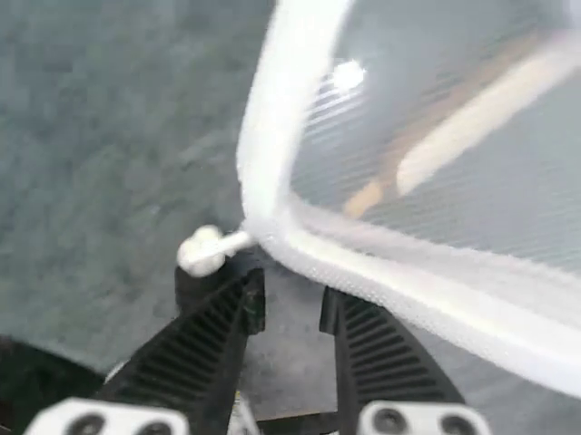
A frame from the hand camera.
(1) which is deeper the surface at (563, 22) or the surface at (259, 252)
Return JSON.
Solution: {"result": "surface at (259, 252)"}
(2) Please report the distance between the lens and the surface at (414, 118). Answer in millimeters. Return JSON.
Solution: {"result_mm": 109}
(3) How much greater is the camera distance to the surface at (553, 280) than to the surface at (314, 123)? Answer in millimeters. Return JSON.
Solution: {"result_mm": 25}
(4) I want to know how far the surface at (479, 120) is from the surface at (556, 183). Answer in millimeters. Return JSON.
Solution: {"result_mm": 32}
